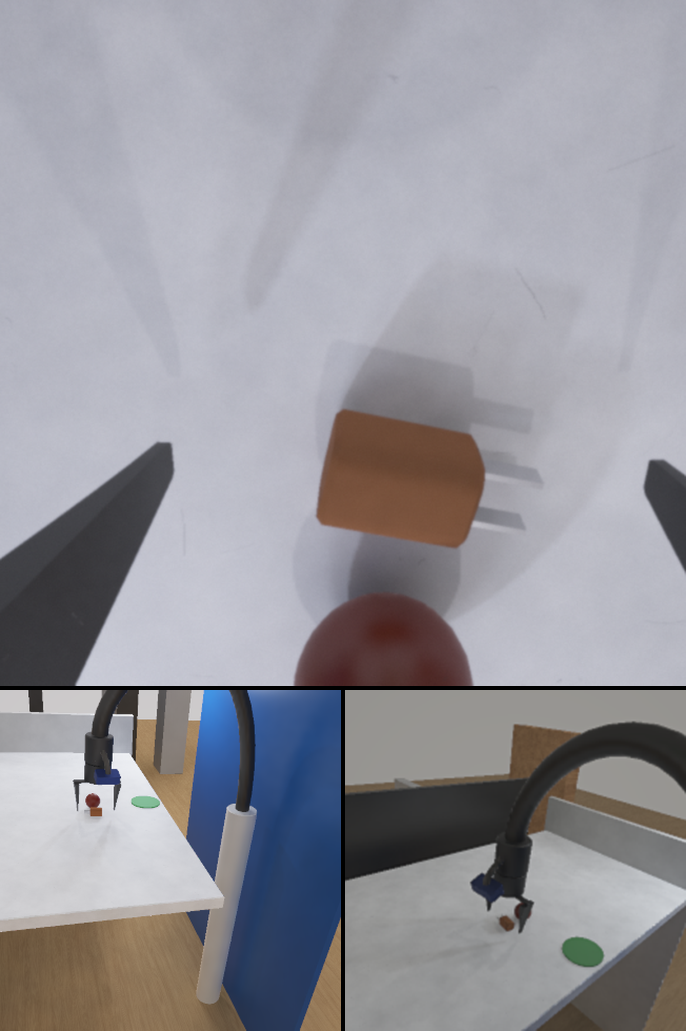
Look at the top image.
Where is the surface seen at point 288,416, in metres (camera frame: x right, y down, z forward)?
(-0.013, 0.017, 0.142)

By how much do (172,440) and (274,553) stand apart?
1.57 inches

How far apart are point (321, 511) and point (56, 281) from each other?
0.074 metres

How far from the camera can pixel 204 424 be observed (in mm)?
143

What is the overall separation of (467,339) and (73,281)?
86 mm

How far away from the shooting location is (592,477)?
0.477 feet

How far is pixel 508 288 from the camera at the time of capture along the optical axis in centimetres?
12.9

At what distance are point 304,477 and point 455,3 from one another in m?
0.107

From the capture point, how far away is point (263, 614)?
0.162 metres

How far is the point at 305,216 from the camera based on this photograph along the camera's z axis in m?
0.125

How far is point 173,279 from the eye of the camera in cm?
13.1

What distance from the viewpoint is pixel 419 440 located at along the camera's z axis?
128 millimetres

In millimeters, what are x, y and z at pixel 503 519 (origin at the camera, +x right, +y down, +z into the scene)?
(37, 41, 137)

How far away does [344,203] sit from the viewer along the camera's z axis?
12.4cm

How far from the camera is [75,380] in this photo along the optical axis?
5.51 inches

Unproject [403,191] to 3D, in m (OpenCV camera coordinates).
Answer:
(0.012, -0.031, 0.123)

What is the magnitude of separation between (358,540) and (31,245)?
0.332 ft
